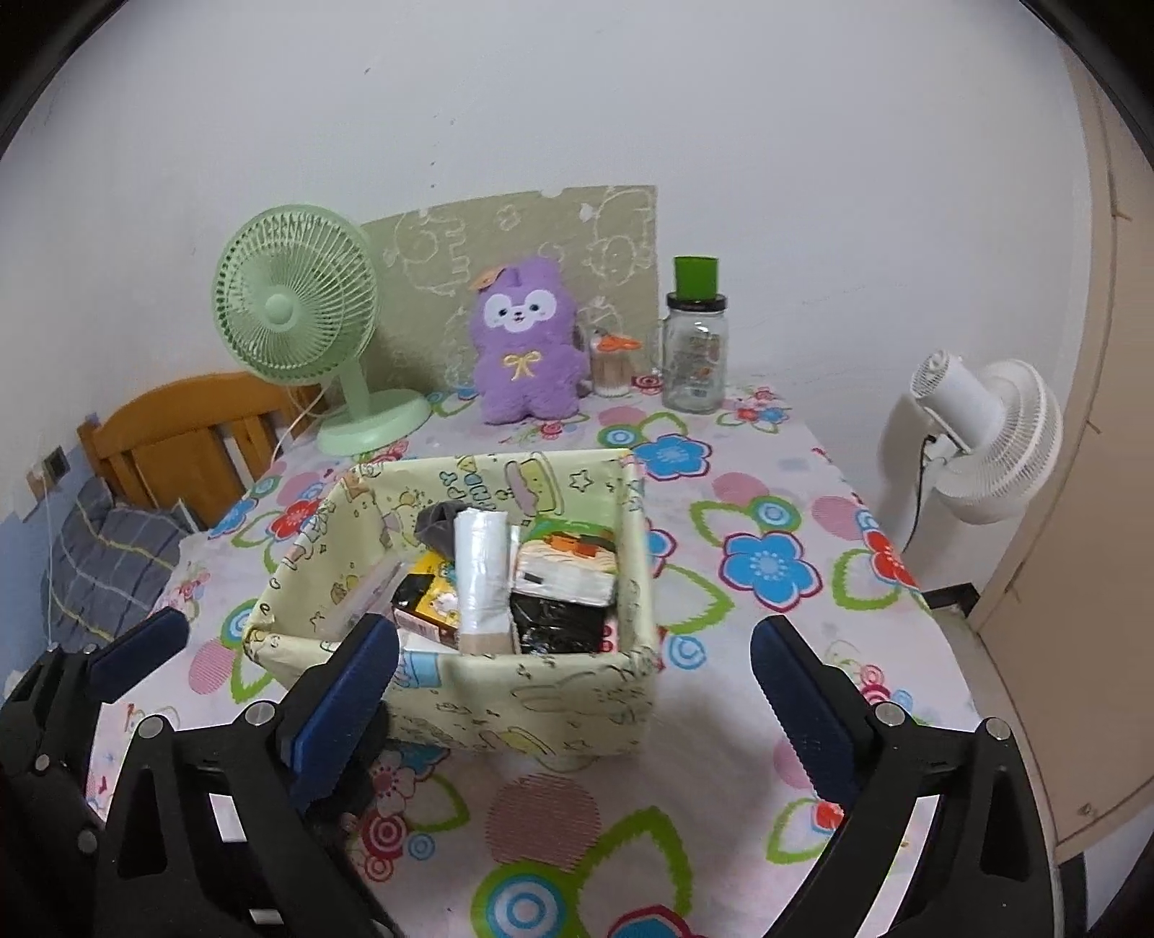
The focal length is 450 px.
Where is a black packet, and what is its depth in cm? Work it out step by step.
Position in the image: (552, 621)
Edge pixels: (513, 621), (605, 636)
Apparent span = √((605 − 513)² + (636 − 621)²) = 93 px
True span ≈ 4.9 cm
Depth = focal length × true span ÷ apparent span = 450 × 4.9 ÷ 93 = 23.7 cm
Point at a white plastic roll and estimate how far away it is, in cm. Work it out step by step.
Position in the image: (480, 571)
Edge pixels: (456, 582), (508, 580)
Apparent span = √((508 − 456)² + (582 − 580)²) = 52 px
True span ≈ 2.6 cm
Depth = focal length × true span ÷ apparent span = 450 × 2.6 ÷ 52 = 22.5 cm
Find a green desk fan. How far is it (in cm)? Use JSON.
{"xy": [300, 311], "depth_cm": 37.1}
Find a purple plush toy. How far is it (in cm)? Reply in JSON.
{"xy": [523, 340], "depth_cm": 50.2}
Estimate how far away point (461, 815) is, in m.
0.181
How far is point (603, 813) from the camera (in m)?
0.180
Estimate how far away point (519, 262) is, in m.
0.550
